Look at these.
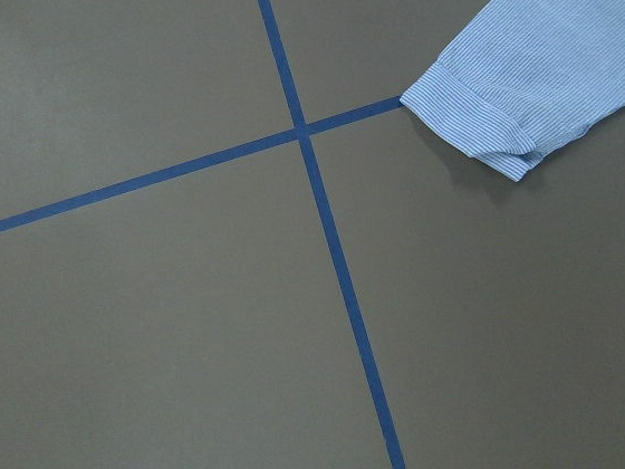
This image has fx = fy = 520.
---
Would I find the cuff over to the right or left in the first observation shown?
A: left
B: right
B
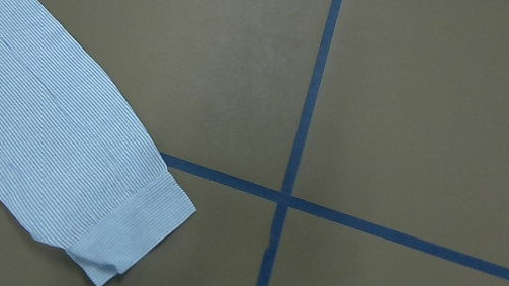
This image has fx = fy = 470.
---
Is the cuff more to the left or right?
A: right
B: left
B
